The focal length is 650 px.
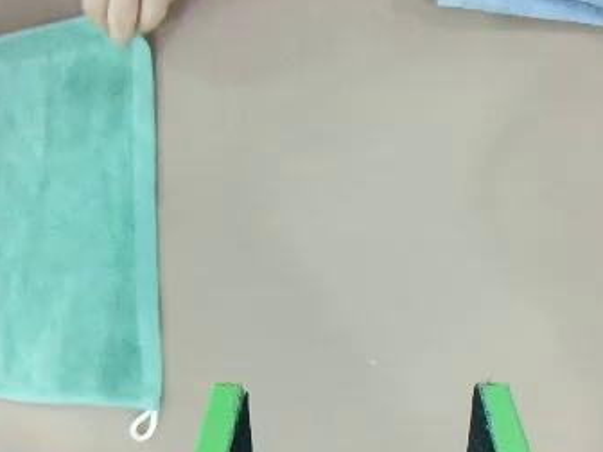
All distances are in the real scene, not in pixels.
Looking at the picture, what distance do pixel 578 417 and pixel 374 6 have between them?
0.348 meters

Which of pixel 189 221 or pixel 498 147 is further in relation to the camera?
pixel 189 221

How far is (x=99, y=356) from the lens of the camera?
530 mm

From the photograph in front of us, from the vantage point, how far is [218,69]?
19.41 inches

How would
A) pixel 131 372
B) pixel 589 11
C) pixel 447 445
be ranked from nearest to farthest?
pixel 589 11 < pixel 447 445 < pixel 131 372

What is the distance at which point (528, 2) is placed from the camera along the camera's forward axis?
428mm

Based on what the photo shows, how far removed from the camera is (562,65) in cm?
43.8

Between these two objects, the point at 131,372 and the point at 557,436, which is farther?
the point at 131,372

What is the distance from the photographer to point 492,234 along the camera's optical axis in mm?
457

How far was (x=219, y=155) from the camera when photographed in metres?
0.497

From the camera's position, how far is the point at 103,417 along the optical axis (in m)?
0.535

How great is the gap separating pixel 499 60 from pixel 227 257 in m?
0.253

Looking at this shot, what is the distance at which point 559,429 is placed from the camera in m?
0.454

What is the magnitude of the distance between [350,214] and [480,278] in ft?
0.348

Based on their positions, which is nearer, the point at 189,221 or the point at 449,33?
the point at 449,33

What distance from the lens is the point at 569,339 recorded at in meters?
0.449

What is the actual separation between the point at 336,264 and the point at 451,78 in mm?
162

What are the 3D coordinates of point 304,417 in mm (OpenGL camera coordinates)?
(1, -150, -496)

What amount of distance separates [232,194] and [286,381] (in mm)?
150

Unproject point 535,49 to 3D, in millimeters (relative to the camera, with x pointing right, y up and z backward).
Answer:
(169, 130, -442)

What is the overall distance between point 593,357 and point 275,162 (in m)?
0.281

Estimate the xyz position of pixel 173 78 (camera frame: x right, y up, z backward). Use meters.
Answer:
(-0.102, 0.117, -0.502)

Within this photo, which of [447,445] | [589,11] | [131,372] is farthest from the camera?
[131,372]
